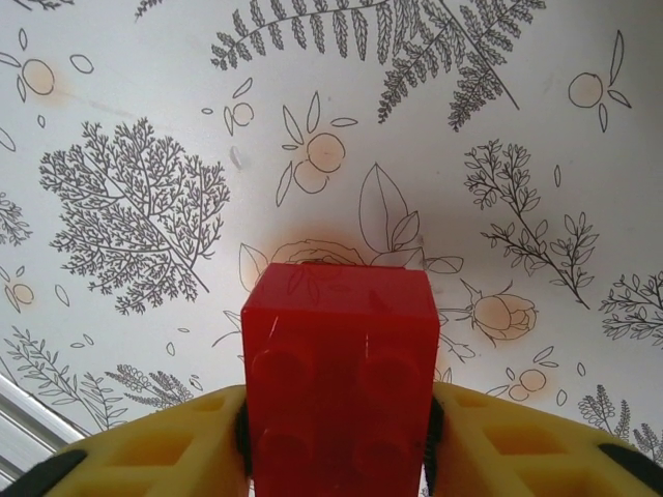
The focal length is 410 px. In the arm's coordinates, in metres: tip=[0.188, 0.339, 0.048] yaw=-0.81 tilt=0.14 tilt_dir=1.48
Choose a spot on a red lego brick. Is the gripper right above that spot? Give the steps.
Red lego brick: pixel (339, 339)
Spot straight below the gripper: (339, 402)
Gap right in the picture ~ 0.002 m
Gap up in the picture ~ 0.026 m
Picture right, in the arm's axes = (cos(yaw), sin(yaw)) = (cos(-0.81), sin(-0.81)) = (0.689, -0.724)
Picture up, in the arm's axes = (-sin(yaw), cos(yaw)) = (0.724, 0.689)
Move = gap right * picture right + gap up * picture up = 0.002 * (0.689, -0.724) + 0.026 * (0.724, 0.689) = (0.020, 0.016) m
New position = tip + move = (0.188, 0.339) + (0.020, 0.016) = (0.208, 0.355) m
Distance to move = sqrt(0.020**2 + 0.016**2) = 0.026 m
Lined up (within 0.02 m)? 0.026 >= 0.02, so no
